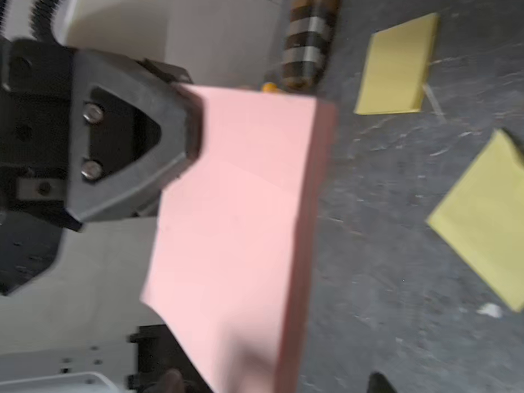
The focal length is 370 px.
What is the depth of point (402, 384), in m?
0.280
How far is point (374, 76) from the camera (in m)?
0.364
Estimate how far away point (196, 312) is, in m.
0.112
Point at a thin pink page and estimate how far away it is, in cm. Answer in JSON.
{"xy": [226, 289], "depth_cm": 9.9}
